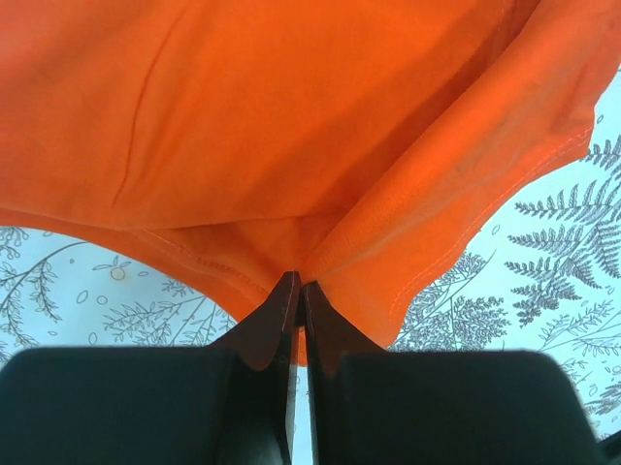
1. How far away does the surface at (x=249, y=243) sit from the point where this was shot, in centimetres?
20.1 centimetres
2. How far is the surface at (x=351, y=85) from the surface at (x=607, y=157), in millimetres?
144 millimetres
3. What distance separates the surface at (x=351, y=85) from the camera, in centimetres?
17.3 centimetres
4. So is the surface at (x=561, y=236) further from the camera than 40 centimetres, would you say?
No
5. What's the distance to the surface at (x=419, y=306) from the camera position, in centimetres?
23.6 centimetres
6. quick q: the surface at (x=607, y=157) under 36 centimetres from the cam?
Yes
